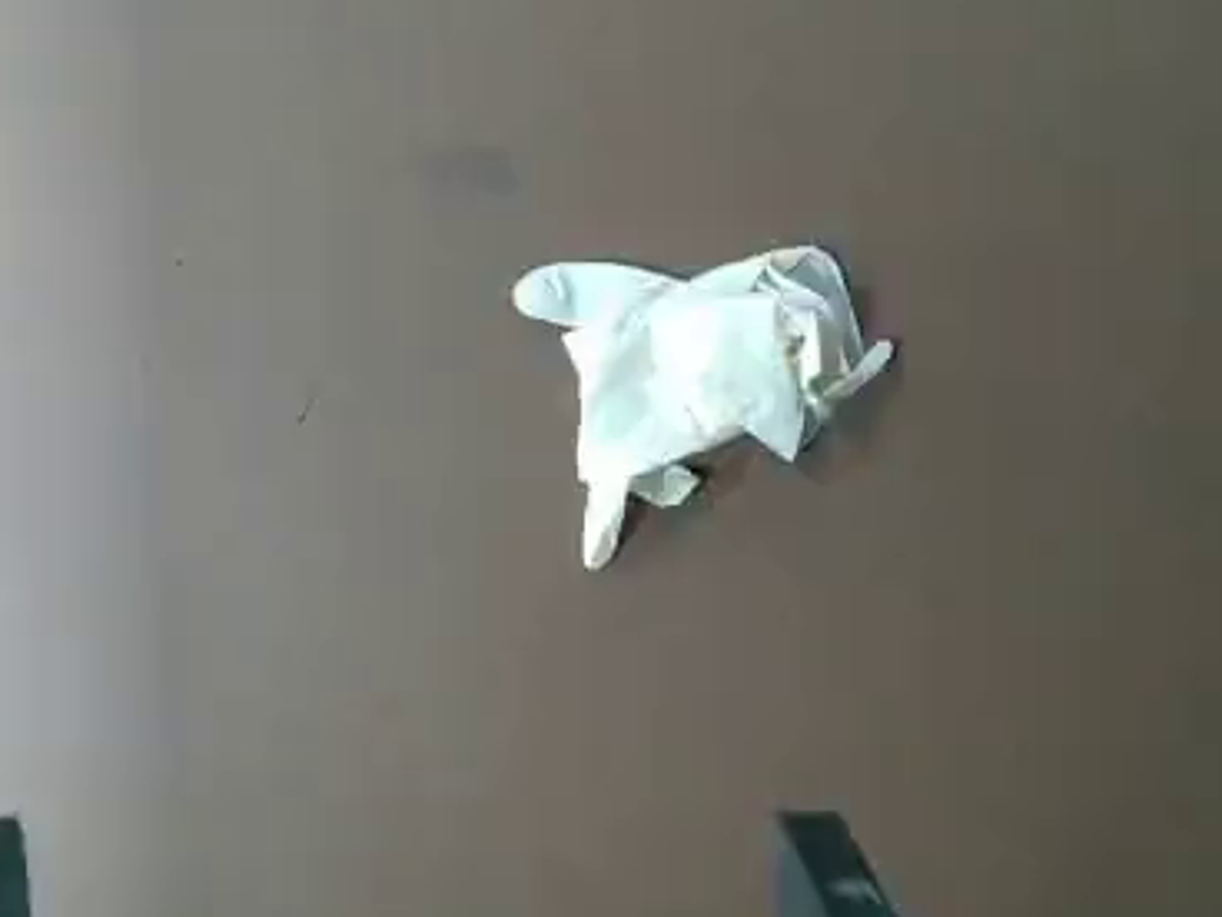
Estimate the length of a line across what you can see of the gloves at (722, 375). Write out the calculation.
Real size ≈ 15.1 cm
Endpoints: (578, 415), (863, 338)
Size in the image = √((863 − 578)² + (415 − 338)²) = 295 px
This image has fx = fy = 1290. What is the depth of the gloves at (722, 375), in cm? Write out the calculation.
Depth = focal length × real size ÷ size in the image = 1290 × 15.1 ÷ 295 = 66.0 cm
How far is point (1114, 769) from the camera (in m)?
0.67
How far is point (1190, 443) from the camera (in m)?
0.66
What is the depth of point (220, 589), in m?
0.67
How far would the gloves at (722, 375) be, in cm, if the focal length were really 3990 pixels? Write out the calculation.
Depth = focal length × real size ÷ size in the image = 3990 × 15.1 ÷ 295 = 204.2 cm
